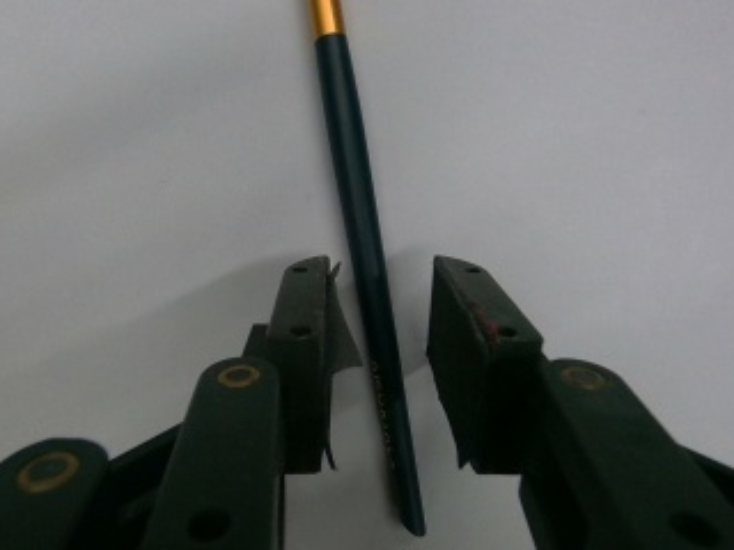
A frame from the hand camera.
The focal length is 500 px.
Work out which of the brush at <365, 264> and the surface at <691, 516> is closer to the camera. Answer in a sentence.
Of the brush at <365, 264> and the surface at <691, 516>, the shallower in depth is the surface at <691, 516>.
distance camera the surface at <544, 134>
Answer in a sentence.
Relative to the camera, the surface at <544, 134> sits at a depth of 12.3 cm.
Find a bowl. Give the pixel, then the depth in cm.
The camera can't see the bowl from here.
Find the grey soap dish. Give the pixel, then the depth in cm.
No grey soap dish in view, so I can't say.
